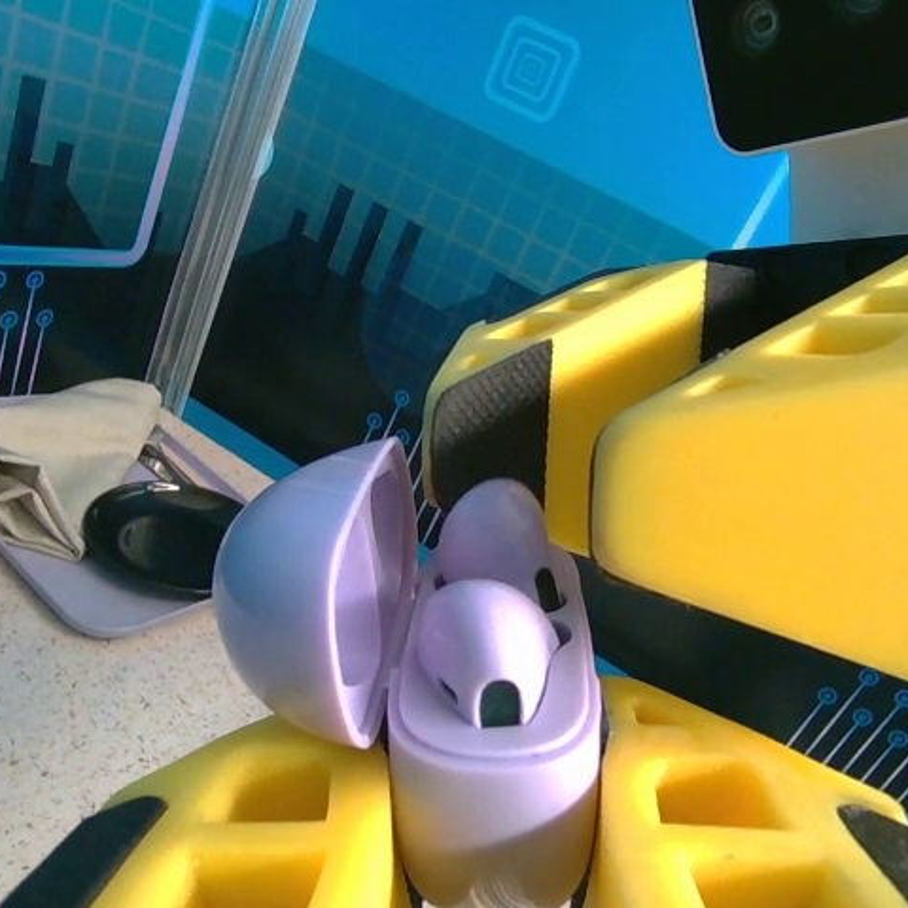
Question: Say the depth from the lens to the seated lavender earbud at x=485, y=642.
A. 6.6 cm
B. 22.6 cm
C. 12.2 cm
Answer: A

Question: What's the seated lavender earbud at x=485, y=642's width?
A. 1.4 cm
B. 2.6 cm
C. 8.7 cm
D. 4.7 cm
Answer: A

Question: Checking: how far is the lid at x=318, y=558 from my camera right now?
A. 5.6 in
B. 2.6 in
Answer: B

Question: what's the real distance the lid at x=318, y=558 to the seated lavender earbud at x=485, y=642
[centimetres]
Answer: 1.7 cm.

